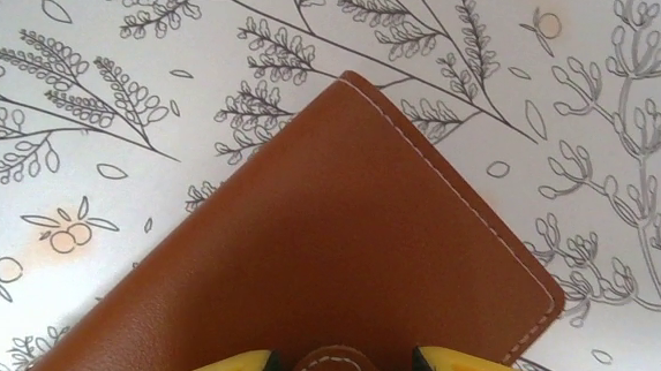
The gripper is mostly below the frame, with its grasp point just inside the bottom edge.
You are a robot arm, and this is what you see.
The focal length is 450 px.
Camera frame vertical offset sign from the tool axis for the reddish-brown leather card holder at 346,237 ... Up
